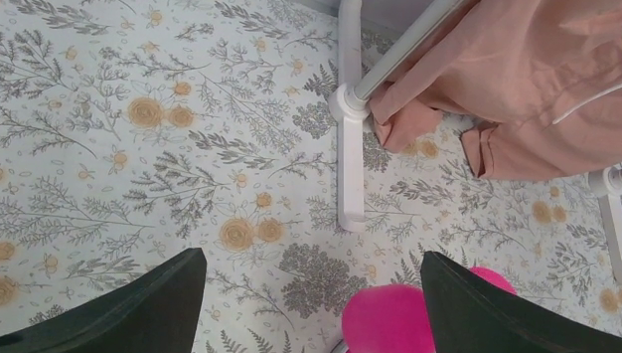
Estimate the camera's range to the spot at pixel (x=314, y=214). It's about 0.546 meters away.
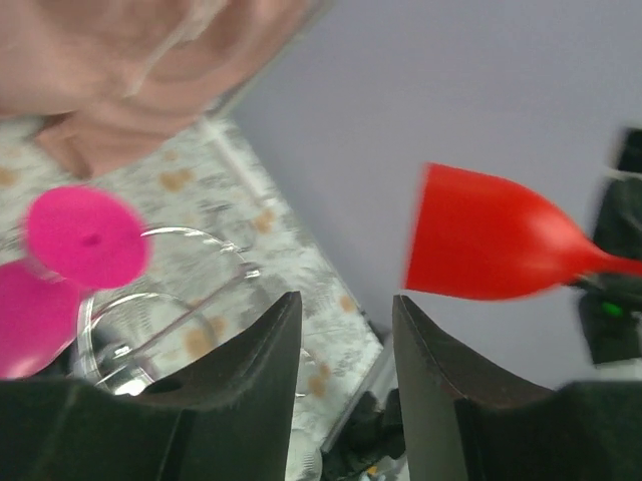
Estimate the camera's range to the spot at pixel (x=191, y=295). It's about 0.622 meters away.
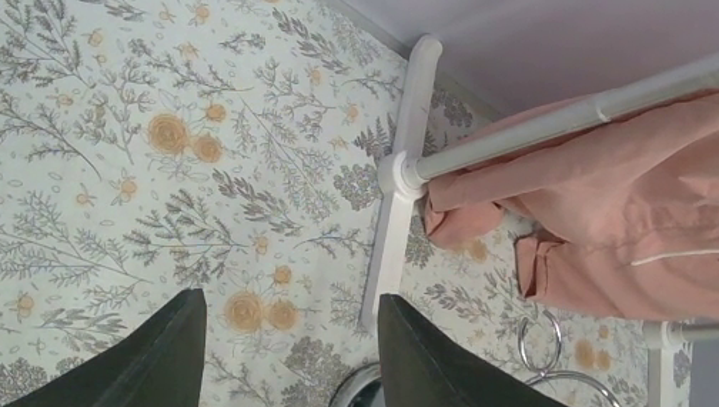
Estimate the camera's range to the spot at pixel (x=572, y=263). It's about 0.792 meters away.
